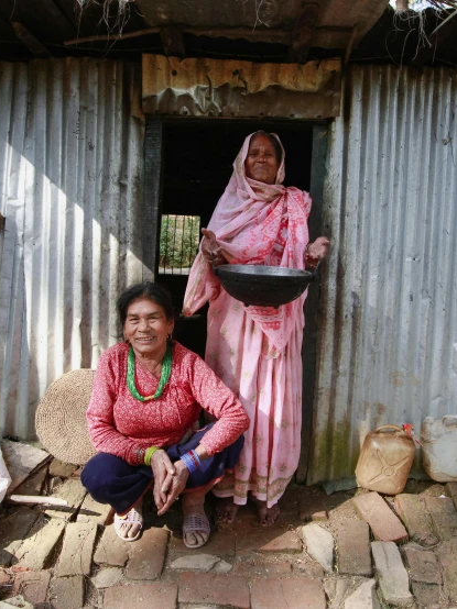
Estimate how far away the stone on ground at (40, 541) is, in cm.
276.4
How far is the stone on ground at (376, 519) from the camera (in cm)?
301.2
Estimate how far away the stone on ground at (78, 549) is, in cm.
274.6
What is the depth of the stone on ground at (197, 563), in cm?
272.3
